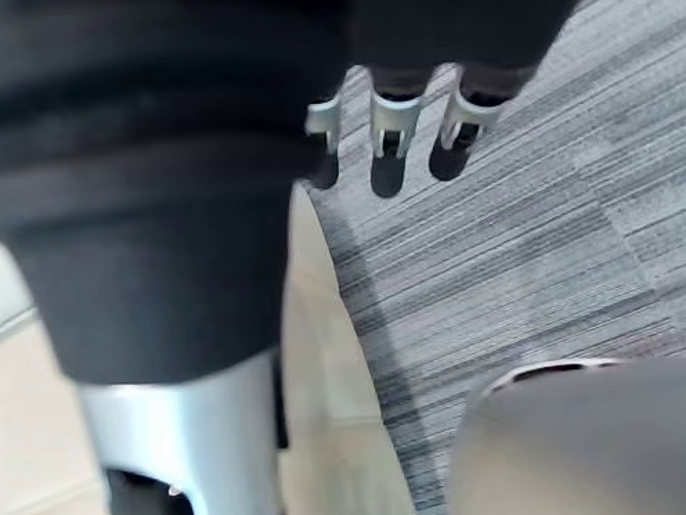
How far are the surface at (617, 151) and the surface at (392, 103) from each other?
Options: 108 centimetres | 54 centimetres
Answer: 54 centimetres
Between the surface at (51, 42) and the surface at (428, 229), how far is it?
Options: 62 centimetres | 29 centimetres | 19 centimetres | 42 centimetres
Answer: 62 centimetres
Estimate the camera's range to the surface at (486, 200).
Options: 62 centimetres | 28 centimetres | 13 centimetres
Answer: 62 centimetres
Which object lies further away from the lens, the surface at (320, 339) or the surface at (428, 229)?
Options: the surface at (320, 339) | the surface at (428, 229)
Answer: the surface at (428, 229)
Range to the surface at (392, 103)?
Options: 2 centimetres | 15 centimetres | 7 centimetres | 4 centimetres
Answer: 15 centimetres
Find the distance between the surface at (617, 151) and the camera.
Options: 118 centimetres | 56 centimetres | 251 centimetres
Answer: 56 centimetres
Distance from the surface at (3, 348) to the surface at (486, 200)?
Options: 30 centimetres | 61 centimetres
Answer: 61 centimetres
